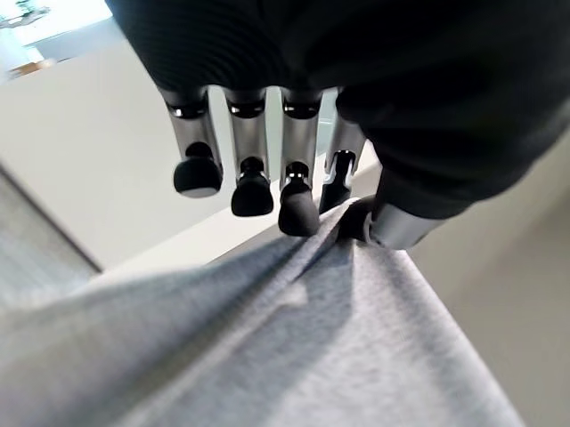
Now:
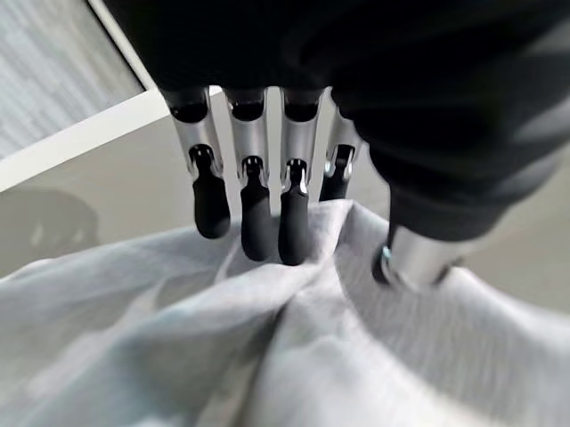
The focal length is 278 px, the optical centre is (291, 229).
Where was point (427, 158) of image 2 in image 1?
on the gripper
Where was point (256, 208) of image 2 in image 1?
moved
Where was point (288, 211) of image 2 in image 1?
moved
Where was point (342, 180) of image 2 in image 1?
moved
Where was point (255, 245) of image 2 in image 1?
moved
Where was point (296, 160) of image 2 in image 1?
moved
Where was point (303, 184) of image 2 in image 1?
moved
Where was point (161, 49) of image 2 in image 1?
on the gripper
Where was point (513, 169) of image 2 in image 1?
on the gripper
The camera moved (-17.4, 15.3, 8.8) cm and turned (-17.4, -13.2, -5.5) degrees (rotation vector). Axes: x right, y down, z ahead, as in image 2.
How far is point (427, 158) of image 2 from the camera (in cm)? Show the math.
Same point in image 1: it moves with the camera, so can't triangulate
Estimated depth ~ 6.3 cm
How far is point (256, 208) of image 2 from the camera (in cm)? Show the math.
Same point in image 1: it moved, so can't triangulate
Estimated depth ~ 12.1 cm
